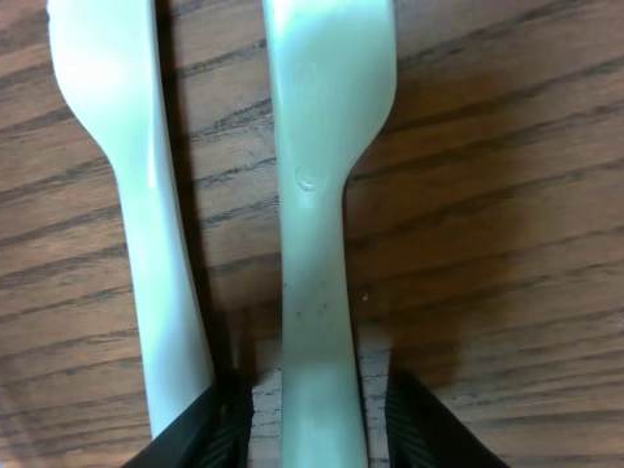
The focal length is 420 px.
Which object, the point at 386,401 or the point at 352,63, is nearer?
the point at 352,63

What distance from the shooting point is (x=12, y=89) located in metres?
0.09

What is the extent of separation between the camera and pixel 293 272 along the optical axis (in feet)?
0.28

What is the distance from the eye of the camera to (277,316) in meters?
0.09

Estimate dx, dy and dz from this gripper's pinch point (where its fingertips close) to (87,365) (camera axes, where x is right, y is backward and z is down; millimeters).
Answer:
(-55, -9, -2)

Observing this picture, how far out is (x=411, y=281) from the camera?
8.8 centimetres

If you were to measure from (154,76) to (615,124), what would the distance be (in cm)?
8.4

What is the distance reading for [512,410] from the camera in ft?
0.31

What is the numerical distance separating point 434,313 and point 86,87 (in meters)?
0.08

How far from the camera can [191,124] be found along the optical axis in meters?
0.08

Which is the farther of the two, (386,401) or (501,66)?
(386,401)

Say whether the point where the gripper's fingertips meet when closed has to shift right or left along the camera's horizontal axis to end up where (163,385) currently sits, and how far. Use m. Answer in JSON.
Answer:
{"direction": "left", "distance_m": 0.033}

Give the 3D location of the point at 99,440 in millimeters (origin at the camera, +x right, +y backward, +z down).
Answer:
(-56, -111, 54)

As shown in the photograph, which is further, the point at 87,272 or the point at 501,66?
the point at 87,272

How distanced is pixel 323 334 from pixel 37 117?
74 mm

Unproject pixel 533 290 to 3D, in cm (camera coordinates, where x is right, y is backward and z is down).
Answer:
(4.5, -8.5, 1.1)

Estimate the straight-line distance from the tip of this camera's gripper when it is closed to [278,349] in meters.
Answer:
0.01

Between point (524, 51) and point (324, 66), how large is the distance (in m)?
0.04

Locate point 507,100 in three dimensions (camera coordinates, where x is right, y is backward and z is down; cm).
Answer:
(3.5, -7.5, -2.4)

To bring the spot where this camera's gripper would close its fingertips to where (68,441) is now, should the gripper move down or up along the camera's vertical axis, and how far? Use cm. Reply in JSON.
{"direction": "down", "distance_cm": 2.1}

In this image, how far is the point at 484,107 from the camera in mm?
76

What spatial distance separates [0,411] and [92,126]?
8.5 cm

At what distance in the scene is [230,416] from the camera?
0.256ft

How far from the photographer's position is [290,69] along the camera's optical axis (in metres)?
0.07
